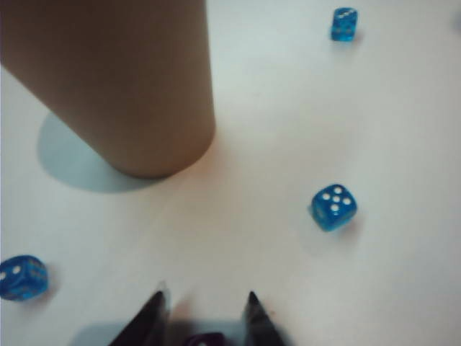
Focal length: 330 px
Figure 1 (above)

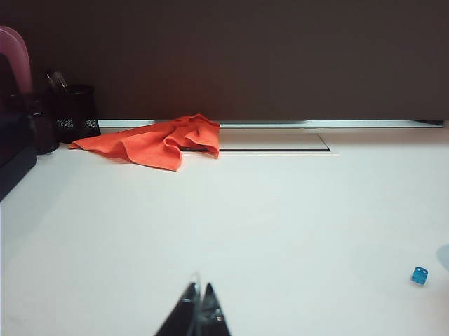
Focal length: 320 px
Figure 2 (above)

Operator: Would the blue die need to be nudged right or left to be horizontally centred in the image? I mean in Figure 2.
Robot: left
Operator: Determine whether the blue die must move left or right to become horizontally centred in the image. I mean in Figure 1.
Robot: right
